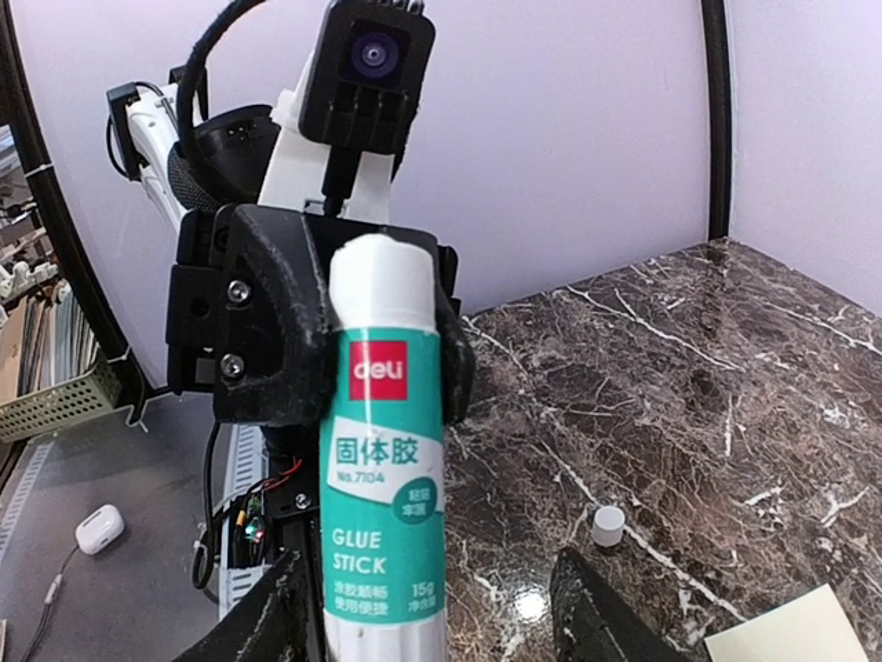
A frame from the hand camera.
The fingertips lie closer to one of the small white cap seen at [608, 531] and the glue stick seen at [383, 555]: the glue stick.
